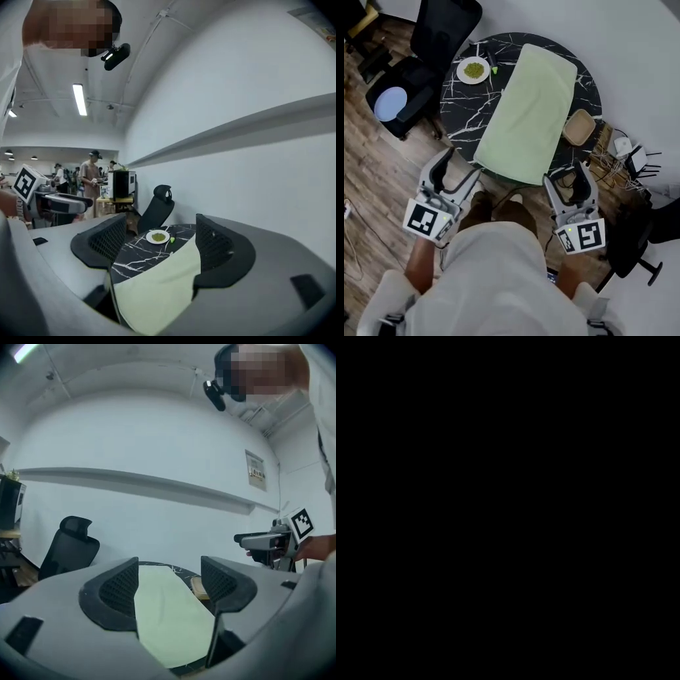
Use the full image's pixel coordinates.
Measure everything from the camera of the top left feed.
Estimate how far from the lens the surface at (163, 127) is. Report lengths in cm.
Answer:
125
How far into the scene is the surface at (230, 111), counting from the camera, in cm?
Answer:
55
Depth estimate for the table @ (136, 249), please. Report lengths in cm.
Answer:
45
Next, the distance between the surface at (169, 111) and the table @ (136, 249). Report lengths in cm.
Answer:
136
Depth-wise, the surface at (98, 233) or the surface at (135, 218): which comes first?
Answer:
surface at (98, 233)
how far away is the surface at (184, 82) from the camera in this shot
Report lengths in cm.
Answer:
90
